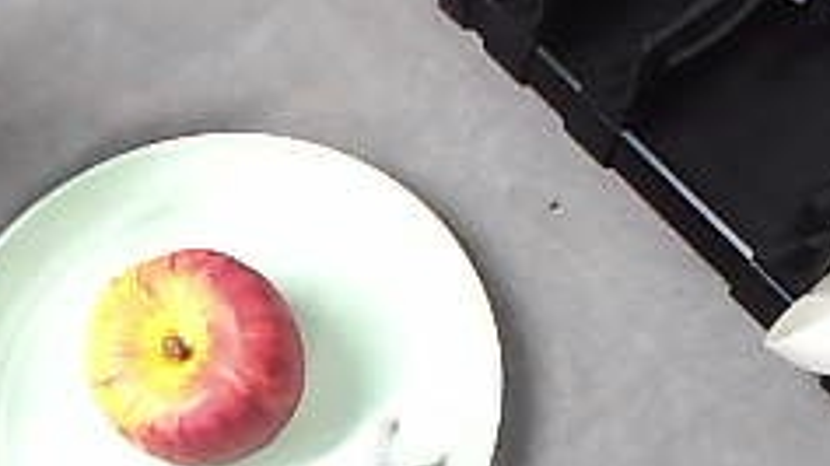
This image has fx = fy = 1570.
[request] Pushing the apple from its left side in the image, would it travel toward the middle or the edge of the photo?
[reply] the middle
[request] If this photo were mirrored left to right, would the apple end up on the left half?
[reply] no
